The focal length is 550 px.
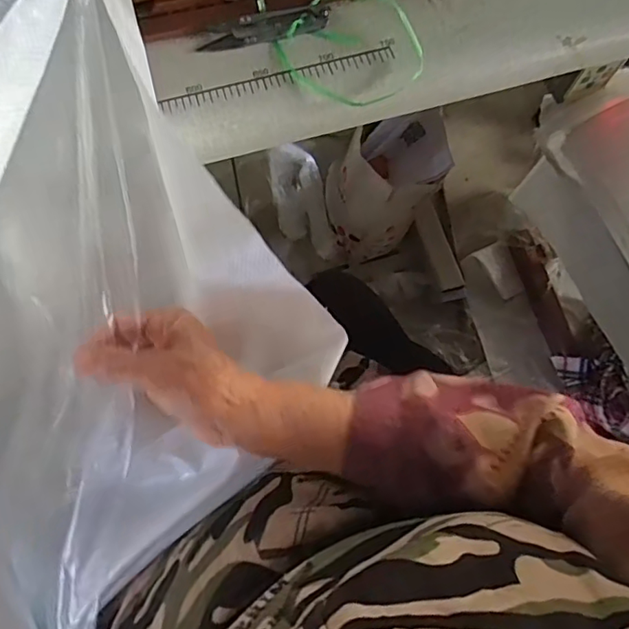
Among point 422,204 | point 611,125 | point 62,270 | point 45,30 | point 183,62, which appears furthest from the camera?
point 422,204

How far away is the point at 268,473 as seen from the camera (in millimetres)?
420

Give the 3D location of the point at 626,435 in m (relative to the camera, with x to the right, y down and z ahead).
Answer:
(0.512, 0.194, 0.926)

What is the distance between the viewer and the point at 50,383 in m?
0.388

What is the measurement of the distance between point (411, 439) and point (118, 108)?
27.1 cm

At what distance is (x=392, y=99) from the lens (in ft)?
1.331

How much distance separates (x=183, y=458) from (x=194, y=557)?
6.6 cm

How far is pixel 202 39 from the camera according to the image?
397mm

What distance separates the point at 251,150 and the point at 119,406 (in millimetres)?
204

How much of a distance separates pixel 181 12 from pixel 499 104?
1.023 m

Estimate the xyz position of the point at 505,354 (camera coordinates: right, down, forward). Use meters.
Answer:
(0.367, 0.072, 1.067)

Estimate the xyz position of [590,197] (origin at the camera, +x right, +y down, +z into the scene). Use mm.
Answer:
(296, -127, 579)

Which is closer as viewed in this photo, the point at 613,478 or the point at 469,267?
the point at 613,478

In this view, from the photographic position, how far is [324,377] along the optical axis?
39.3 centimetres

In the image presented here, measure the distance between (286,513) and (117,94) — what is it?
28.4 cm

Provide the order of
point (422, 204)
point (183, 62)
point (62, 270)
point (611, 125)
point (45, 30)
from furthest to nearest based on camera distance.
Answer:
1. point (422, 204)
2. point (611, 125)
3. point (183, 62)
4. point (62, 270)
5. point (45, 30)

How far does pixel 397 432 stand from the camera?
1.142ft

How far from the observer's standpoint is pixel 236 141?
39.2 centimetres

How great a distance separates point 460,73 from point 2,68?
1.041 feet

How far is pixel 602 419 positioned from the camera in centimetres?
95.5

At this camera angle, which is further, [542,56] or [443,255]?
[443,255]

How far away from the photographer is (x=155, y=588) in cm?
40.3

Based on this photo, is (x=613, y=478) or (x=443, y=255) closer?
(x=613, y=478)
